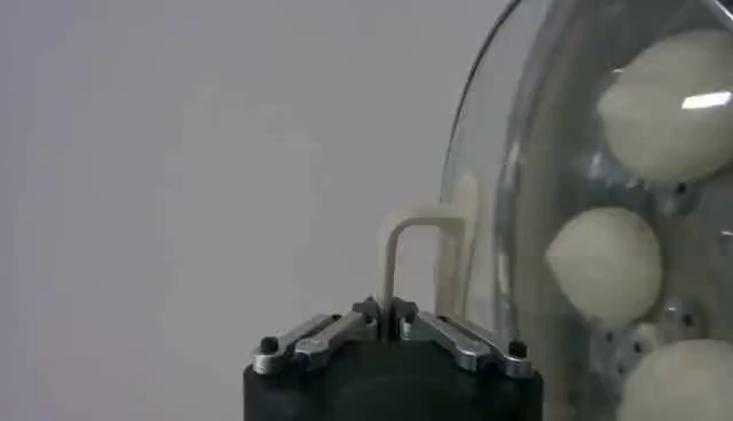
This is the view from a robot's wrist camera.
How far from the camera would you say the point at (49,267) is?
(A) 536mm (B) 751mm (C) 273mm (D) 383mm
(A)
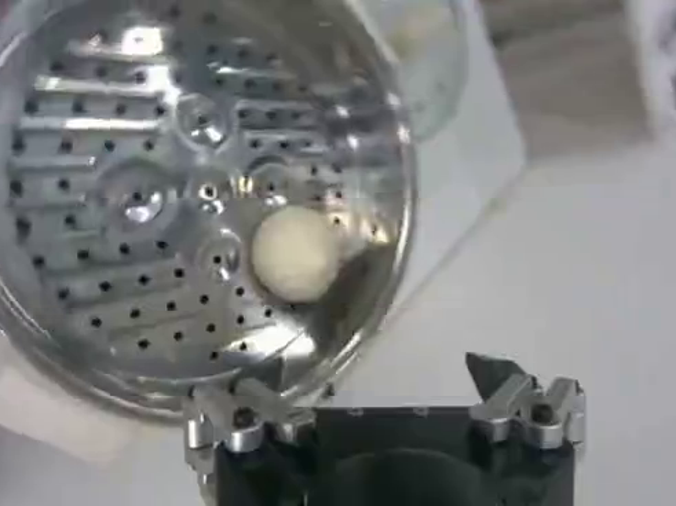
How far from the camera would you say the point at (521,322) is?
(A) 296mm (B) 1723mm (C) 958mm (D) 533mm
(D)
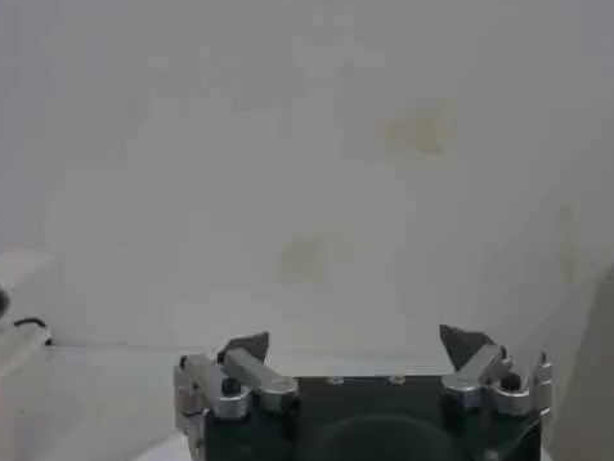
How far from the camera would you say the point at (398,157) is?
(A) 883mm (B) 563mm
(B)
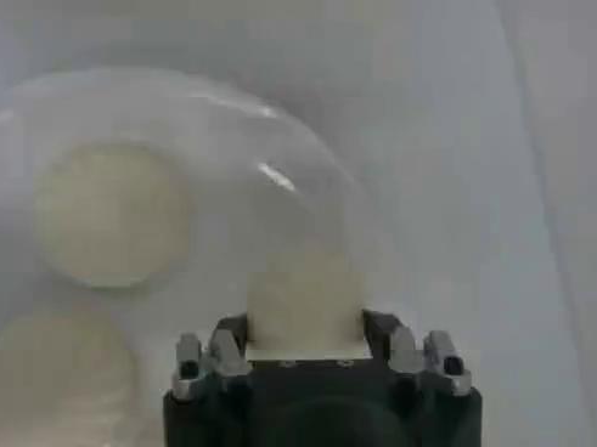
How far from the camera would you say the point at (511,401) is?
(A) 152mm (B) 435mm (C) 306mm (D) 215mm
(C)
